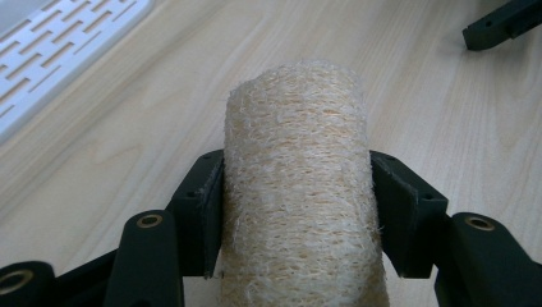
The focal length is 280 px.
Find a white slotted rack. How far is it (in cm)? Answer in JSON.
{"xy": [51, 46], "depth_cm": 16.4}
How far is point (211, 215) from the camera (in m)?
0.071
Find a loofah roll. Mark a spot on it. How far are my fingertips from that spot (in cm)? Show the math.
Where the fingertips would meet: at (294, 172), depth ≈ 11.4 cm
Loofah roll: at (302, 252), depth ≈ 5.5 cm
Forward = object depth - fingertip depth = 5.5 - 11.4 = -5.9 cm
Right of the fingertips ≈ -0.3 cm
Down from the fingertips ≈ 1.2 cm
Straight-line distance = √(forward² + right² + down²) = √((-5.9)² + (-0.3)² + 1.2²) = 6.0 cm
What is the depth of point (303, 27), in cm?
18.0
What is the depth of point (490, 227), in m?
0.064
